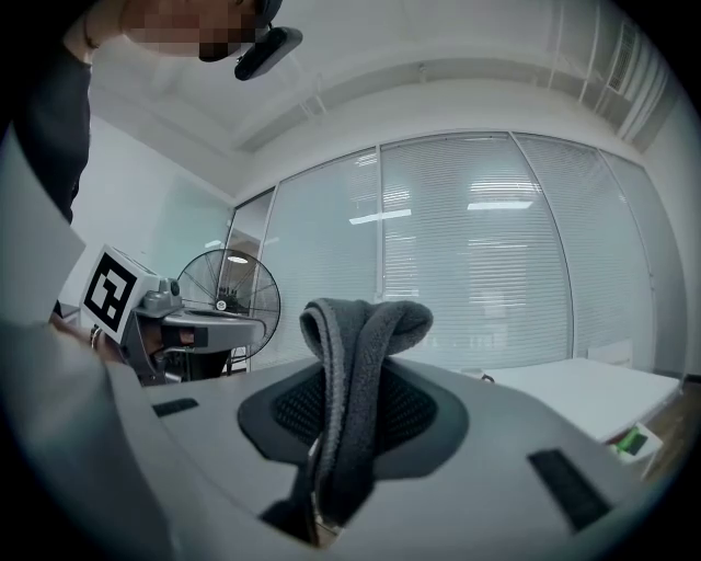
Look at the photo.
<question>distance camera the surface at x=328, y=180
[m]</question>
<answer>roughly 1.188 meters</answer>
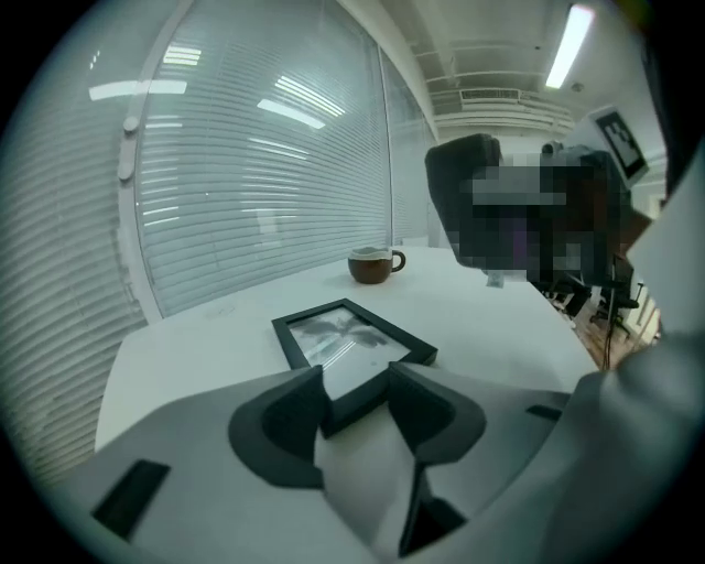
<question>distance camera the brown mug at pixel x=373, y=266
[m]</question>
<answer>roughly 0.333 meters</answer>
